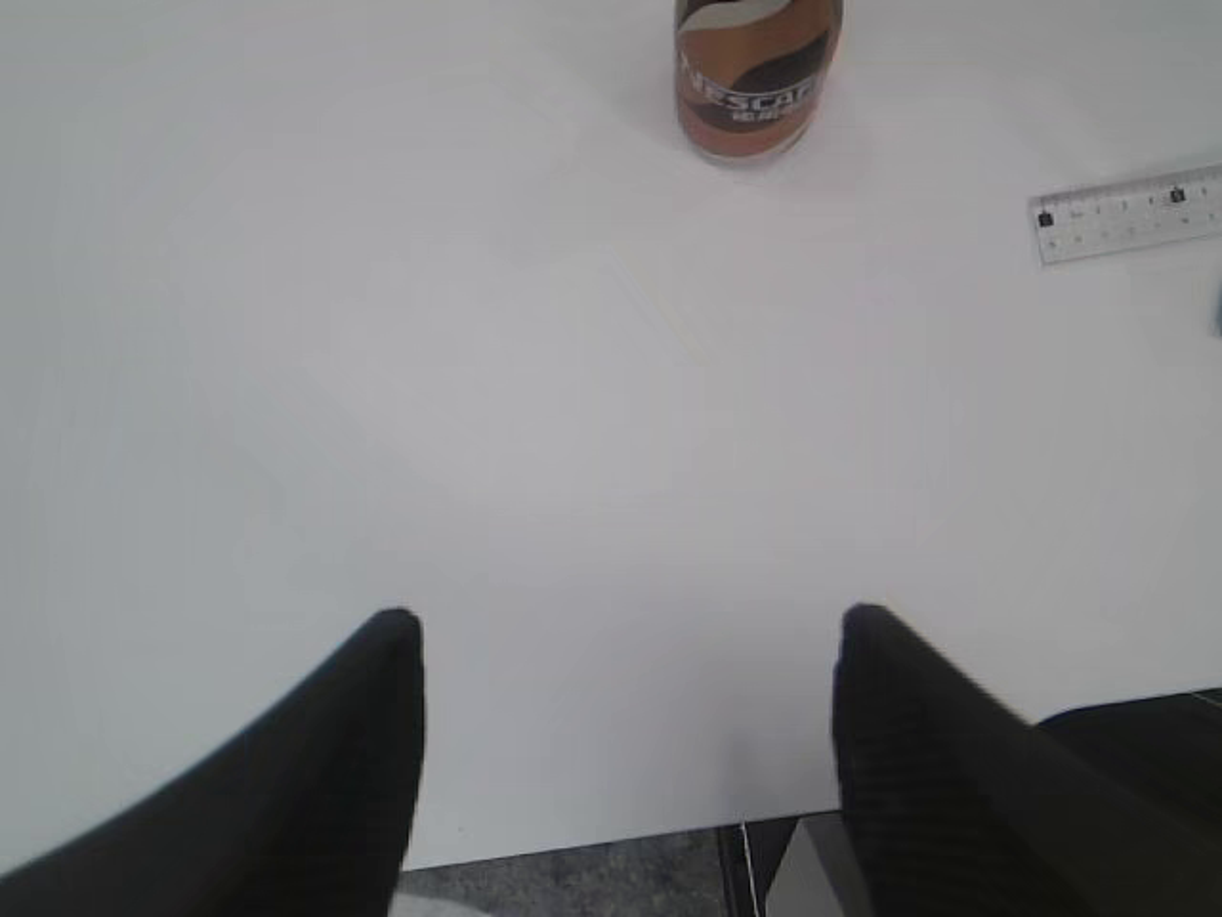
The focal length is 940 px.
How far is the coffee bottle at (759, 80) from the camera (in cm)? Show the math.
Physical size ≈ 5.2 cm
Edge pixels: (676, 80), (821, 80)
Size in the image = 821 − 676 = 145 px
Depth = focal length × physical size / size in the image = 940 × 5.2 / 145 = 33.7 cm
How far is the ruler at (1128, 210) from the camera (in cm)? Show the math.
Physical size ≈ 2.7 cm
Edge pixels: (1124, 183), (1135, 248)
Size in the image = √((1135 − 1124)² + (248 − 183)²) = 66 px
Depth = focal length × physical size / size in the image = 940 × 2.7 / 66 = 38.5 cm
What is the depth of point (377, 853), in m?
0.100
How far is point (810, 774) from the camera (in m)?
0.370
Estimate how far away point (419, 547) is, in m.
0.389
